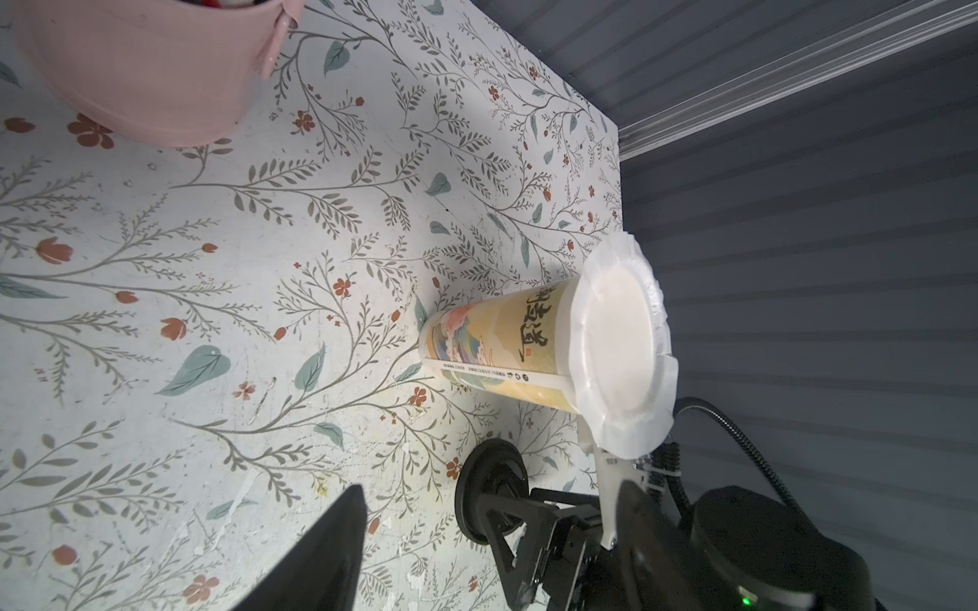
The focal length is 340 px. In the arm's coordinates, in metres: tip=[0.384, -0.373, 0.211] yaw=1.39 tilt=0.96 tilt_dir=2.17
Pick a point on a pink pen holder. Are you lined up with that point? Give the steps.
Pink pen holder: at (143, 70)
Spot straight below the gripper: (285, 419)
Gap right in the image: about -0.082 m
Gap up in the image: about 0.147 m
Image right, in the arm's axes = (cos(yaw), sin(yaw)) = (cos(1.39), sin(1.39)) = (0.180, 0.984)
Image up, in the arm's axes = (-sin(yaw), cos(yaw)) = (-0.984, 0.180)
Move = gap right * image right + gap up * image up = -0.082 * (0.180, 0.984) + 0.147 * (-0.984, 0.180) = (-0.159, -0.054) m
Goal = tip + move = (0.384, -0.373) + (-0.159, -0.054) = (0.225, -0.427) m
Length of the move = sqrt((-0.159)^2 + (-0.054)^2) = 0.168 m
Lined up (within 0.02 m)? 0.168 >= 0.02, so no
